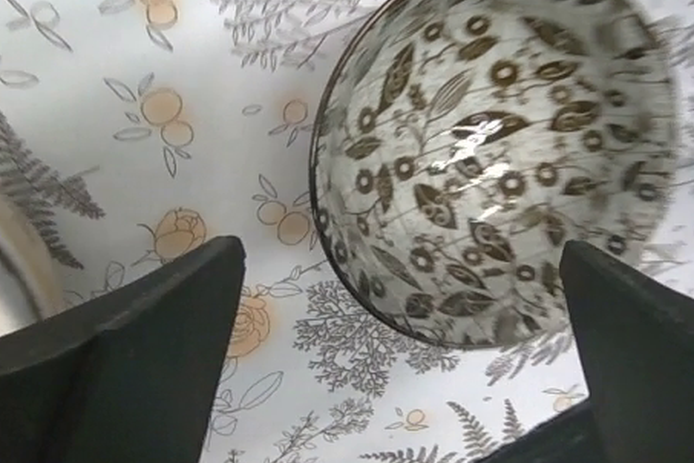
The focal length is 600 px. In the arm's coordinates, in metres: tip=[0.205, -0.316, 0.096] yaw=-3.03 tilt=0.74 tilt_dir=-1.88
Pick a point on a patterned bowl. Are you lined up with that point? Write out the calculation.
Patterned bowl: at (498, 115)
Going straight down, the gripper lands at: (355, 211)
Offset right in the image ≈ 0.058 m
Offset up in the image ≈ 0.027 m
Image right, in the arm's axes = (cos(yaw), sin(yaw)) = (cos(-3.03), sin(-3.03)) = (-0.994, -0.111)
Image up, in the arm's axes = (-sin(yaw), cos(yaw)) = (0.111, -0.994)
Move = offset right × image right + offset up × image up = 0.058 × (-0.994, -0.111) + 0.027 × (0.111, -0.994) = (-0.055, -0.033) m
New position = tip + move = (0.205, -0.316) + (-0.055, -0.033) = (0.150, -0.349) m
Distance to move = √((-0.055)² + (-0.033)²) = 0.064 m
Lined up (within 0.02 m)? 0.064 ≥ 0.02, so no
